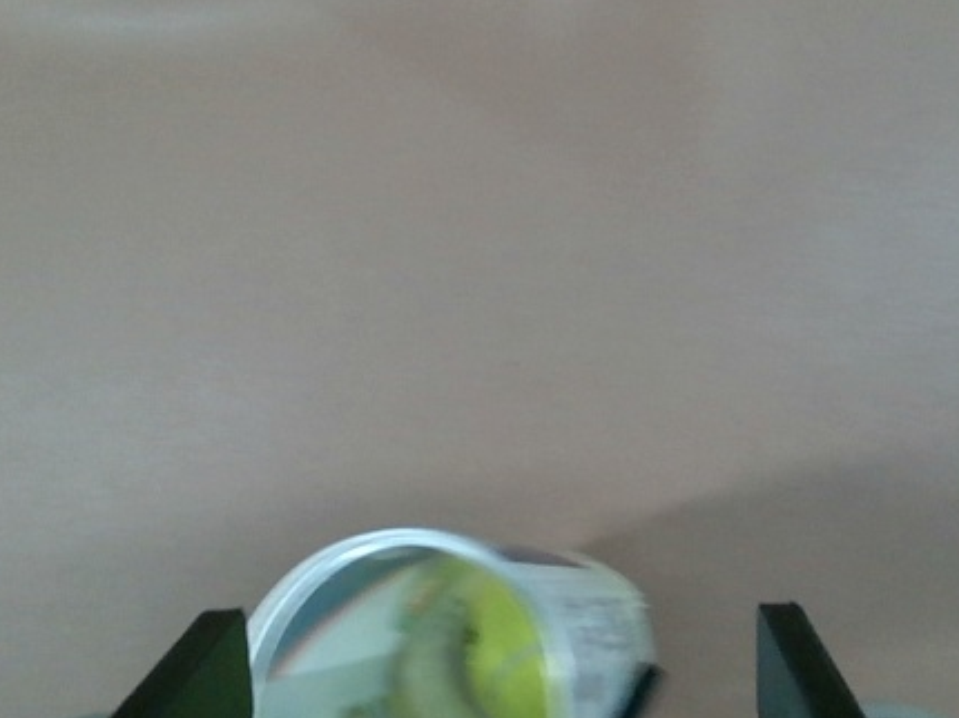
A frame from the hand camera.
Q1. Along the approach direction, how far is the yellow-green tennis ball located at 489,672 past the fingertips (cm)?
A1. 9.8

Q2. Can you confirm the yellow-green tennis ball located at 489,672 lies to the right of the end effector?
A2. No.

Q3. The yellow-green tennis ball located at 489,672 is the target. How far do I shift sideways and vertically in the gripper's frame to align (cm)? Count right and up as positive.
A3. [-1.0, -6.6]

